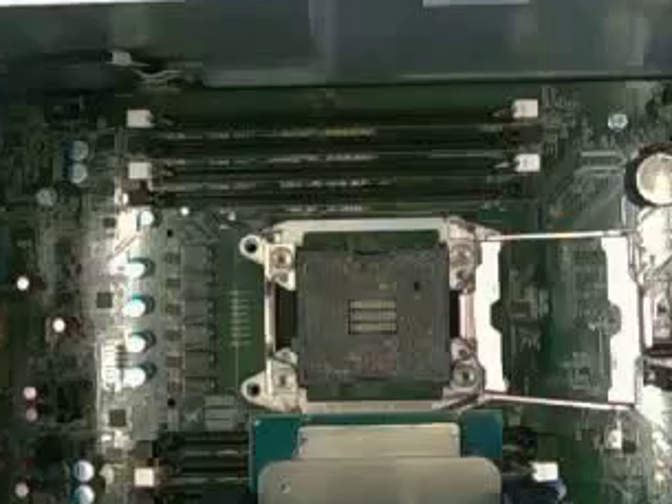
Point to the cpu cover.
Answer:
(567, 320)

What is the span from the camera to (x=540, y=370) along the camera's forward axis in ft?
1.132

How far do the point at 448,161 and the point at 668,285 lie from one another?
0.099m

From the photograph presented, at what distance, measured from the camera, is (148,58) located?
12.30 inches

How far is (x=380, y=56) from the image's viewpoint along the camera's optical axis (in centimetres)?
30.4

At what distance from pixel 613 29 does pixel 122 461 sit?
238mm

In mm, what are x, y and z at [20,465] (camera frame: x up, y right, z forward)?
(-82, -122, 342)

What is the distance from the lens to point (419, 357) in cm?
34.1

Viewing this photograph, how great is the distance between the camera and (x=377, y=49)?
0.292 m

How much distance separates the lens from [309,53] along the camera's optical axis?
0.986 ft

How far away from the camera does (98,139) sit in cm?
34.6

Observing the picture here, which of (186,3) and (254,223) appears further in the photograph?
(254,223)

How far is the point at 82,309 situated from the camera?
0.345 meters

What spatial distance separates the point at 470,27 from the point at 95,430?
209 millimetres

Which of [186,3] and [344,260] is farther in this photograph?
[344,260]

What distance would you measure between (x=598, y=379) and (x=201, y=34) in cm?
20.0

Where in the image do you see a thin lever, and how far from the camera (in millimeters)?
(558, 403), 343 millimeters

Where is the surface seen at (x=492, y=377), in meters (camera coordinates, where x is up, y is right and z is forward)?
(-0.047, 0.059, 0.337)
